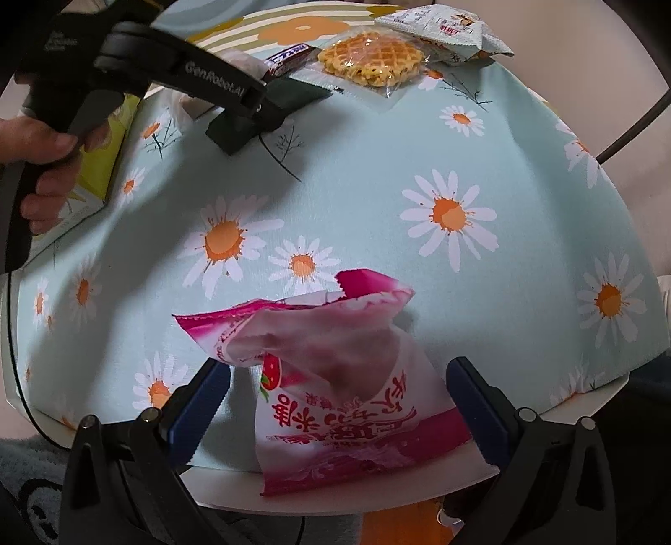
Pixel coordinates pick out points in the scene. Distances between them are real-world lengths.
The spot at <484, 374> lies at a distance from the spot at <245, 378> of about 5 inches.
Of the spot at <484, 374> and the spot at <130, 257>, the camera is farther from the spot at <130, 257>.
The spot at <371, 222> and the spot at <312, 461> sit about 5 inches from each other.
Seen from the camera, the spot at <503, 172> lies at a depth of 6 inches.
Relative to the camera, the spot at <371, 222> sits at a depth of 5 inches.
Comparing how far the spot at <518, 117> and the spot at <312, 461> are from the camera, the farther is the spot at <518, 117>.
